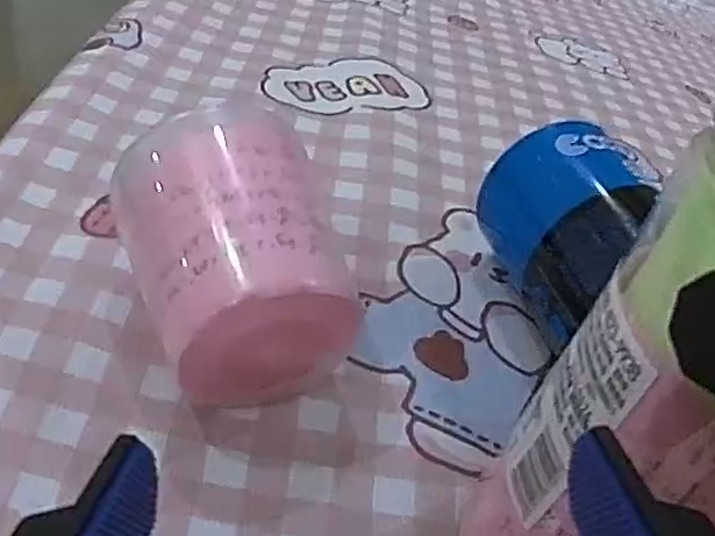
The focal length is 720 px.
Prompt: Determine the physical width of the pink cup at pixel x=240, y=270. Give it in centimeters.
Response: approximately 5.5 centimeters

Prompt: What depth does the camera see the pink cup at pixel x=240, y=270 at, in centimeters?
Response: approximately 18.1 centimeters

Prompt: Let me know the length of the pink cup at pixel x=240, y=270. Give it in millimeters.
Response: approximately 88 millimeters

